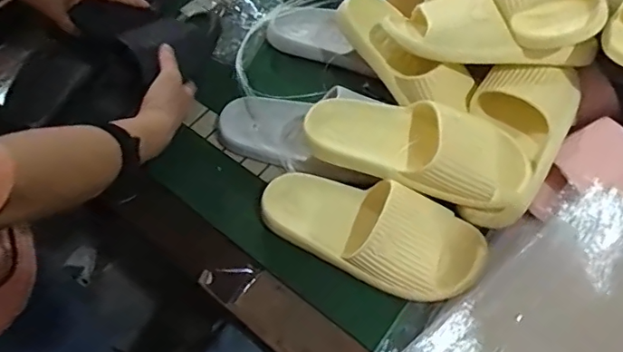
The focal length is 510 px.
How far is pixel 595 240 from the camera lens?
1.725ft

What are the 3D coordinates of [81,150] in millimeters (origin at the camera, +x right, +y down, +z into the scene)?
(-181, -20, 405)

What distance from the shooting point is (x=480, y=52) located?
588 mm

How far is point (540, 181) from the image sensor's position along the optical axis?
558 millimetres

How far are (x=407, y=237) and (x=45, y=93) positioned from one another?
505 millimetres

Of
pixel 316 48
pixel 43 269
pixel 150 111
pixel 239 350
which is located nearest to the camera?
pixel 150 111

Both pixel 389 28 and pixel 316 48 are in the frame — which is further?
pixel 316 48

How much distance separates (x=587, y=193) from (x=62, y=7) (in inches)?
26.97

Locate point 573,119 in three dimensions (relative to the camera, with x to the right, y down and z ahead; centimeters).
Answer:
(29.9, -6.4, 58.5)

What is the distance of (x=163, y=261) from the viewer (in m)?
1.25

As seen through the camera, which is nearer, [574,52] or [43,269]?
[574,52]

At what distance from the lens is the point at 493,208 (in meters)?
0.56

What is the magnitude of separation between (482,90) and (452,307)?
25.6cm

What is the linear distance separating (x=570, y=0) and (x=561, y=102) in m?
0.11

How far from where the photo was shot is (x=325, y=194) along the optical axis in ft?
1.99

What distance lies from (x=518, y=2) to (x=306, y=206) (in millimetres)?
335

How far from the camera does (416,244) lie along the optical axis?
53.2 centimetres

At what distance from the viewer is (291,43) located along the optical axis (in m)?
0.72

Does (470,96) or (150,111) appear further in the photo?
(470,96)

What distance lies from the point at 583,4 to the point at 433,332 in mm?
388

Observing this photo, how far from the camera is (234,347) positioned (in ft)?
1.92

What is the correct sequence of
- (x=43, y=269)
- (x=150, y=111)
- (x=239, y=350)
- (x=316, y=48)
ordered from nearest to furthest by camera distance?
(x=150, y=111) → (x=239, y=350) → (x=316, y=48) → (x=43, y=269)

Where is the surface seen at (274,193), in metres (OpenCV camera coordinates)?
(-0.043, 0.021, 0.599)
